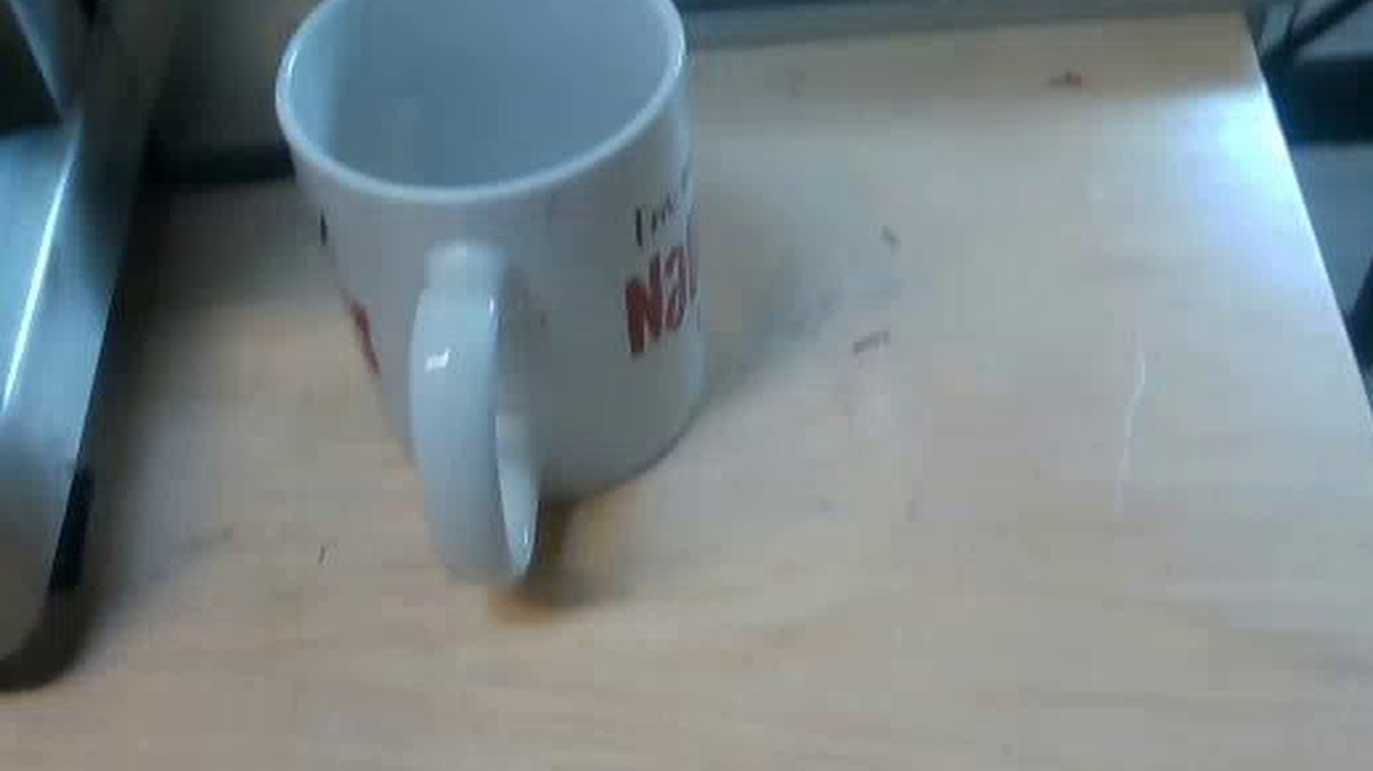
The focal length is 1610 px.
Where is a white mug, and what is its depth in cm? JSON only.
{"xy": [499, 221], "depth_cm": 29.8}
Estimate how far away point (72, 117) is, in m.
0.389
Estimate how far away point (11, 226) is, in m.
0.366
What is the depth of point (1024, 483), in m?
0.362
